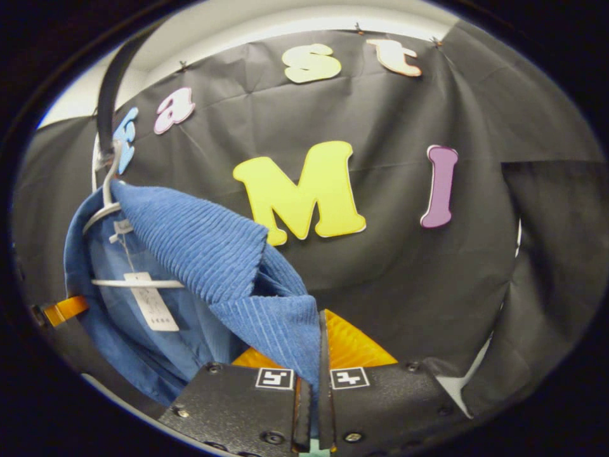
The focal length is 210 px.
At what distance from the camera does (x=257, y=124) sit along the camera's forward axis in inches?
21.44

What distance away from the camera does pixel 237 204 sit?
0.599 metres

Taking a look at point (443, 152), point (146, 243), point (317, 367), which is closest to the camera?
point (317, 367)

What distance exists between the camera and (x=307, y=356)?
0.079 metres

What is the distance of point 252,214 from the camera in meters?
0.601

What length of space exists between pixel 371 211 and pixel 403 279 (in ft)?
0.978

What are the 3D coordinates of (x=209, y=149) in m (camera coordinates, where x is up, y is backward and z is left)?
(0.296, -0.572, 0.316)

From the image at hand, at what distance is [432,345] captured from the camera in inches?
27.02

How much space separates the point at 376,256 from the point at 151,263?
0.576m

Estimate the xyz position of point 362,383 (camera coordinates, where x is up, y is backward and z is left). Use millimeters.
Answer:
(-63, -51, -20)

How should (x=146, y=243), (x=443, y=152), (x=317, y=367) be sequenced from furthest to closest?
(x=443, y=152) > (x=146, y=243) > (x=317, y=367)

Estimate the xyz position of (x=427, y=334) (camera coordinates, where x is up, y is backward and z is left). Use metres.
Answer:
(-0.541, -0.670, -0.551)

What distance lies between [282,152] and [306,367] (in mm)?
584

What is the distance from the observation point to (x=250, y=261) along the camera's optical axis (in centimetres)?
12.1

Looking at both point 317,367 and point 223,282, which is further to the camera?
point 223,282

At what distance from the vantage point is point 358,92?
493 mm

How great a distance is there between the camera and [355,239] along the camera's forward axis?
58.4 cm

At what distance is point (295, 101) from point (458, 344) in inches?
56.27

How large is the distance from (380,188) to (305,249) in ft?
0.987

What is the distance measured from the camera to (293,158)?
556mm

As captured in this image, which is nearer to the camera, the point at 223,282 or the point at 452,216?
the point at 223,282

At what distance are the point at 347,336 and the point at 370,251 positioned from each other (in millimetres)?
522

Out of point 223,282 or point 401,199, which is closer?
point 223,282
